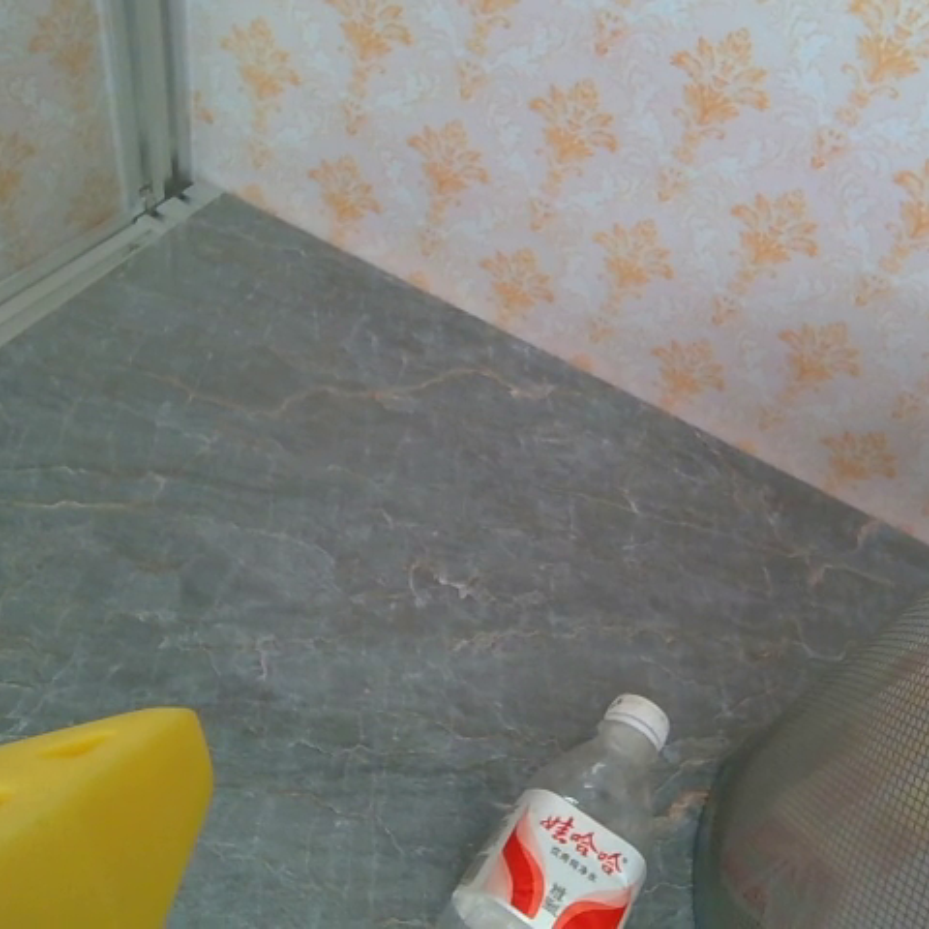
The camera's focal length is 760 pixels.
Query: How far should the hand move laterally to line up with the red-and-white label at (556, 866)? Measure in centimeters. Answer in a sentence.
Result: With respect to the gripper tips, the lateral displacement of the red-and-white label at (556, 866) is 1.1 centimeters to the left.
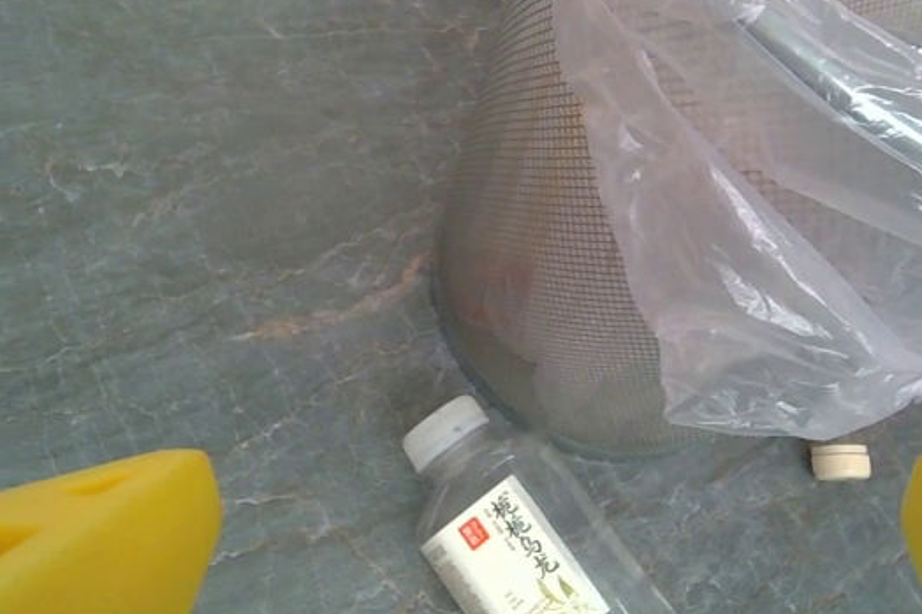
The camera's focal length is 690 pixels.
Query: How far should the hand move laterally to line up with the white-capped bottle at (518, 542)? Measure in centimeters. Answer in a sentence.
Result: With respect to the gripper tips, the lateral displacement of the white-capped bottle at (518, 542) is 1.7 centimeters to the left.
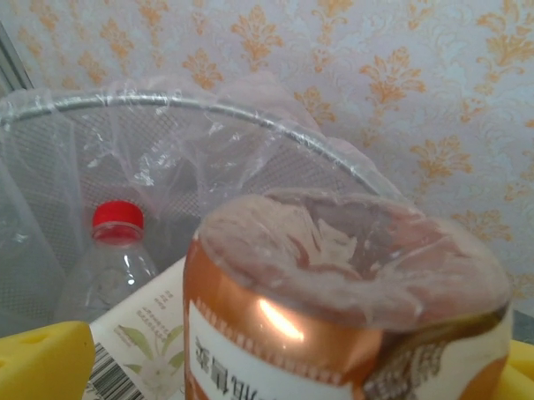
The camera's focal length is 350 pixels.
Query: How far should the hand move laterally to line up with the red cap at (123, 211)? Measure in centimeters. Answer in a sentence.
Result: With respect to the gripper tips, the lateral displacement of the red cap at (123, 211) is 8.1 centimeters to the left.
